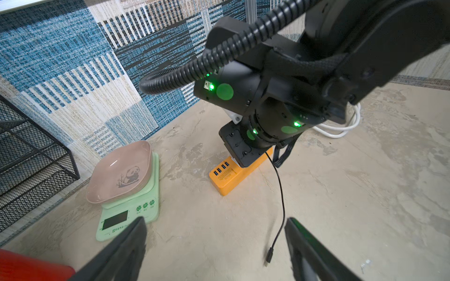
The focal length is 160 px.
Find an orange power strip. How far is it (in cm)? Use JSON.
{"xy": [227, 175], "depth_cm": 32.5}
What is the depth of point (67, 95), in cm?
39.8
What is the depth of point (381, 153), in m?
0.315
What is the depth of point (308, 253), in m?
0.076
